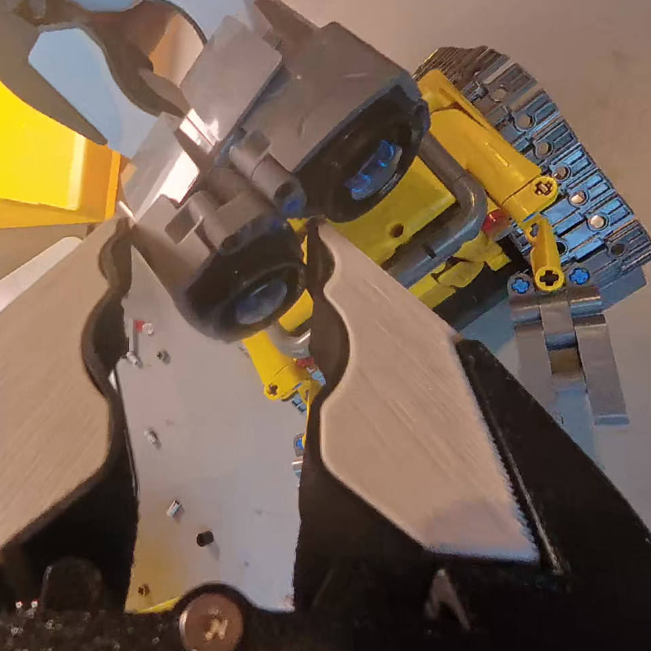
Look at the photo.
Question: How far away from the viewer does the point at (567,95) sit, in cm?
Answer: 27.5cm

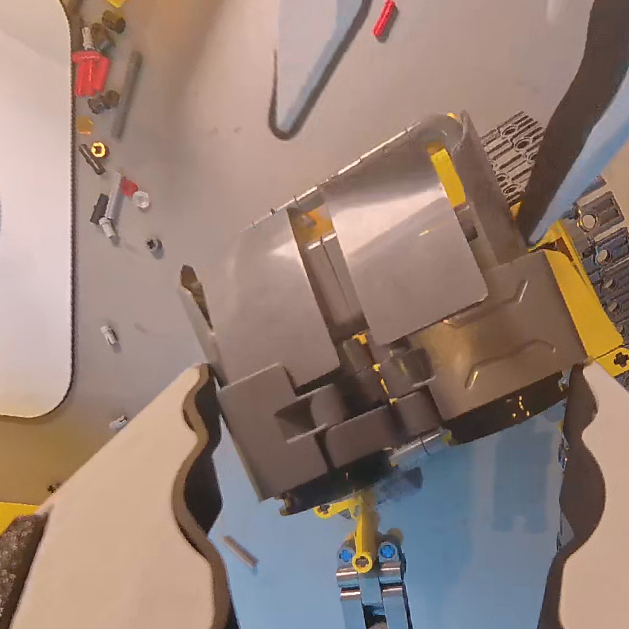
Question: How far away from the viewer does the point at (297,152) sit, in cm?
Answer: 32.4cm

